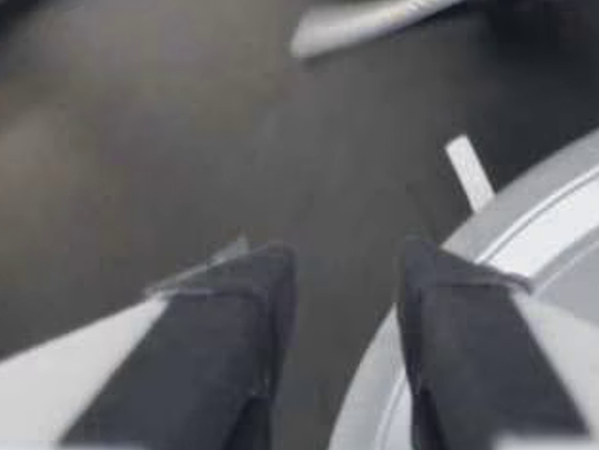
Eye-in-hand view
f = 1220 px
Could you check which is nearer to the camera, the point at 349,228 or the point at 140,94? Answer: The point at 349,228
distance from camera to the point at 301,106? [cm] Answer: 54.1 cm
Estimate the distance that separates the point at 301,106 and the point at 169,223. [cm] Answer: 7.9 cm
How much distance separates the camera from the point at 146,221? [cm] Answer: 55.7 cm
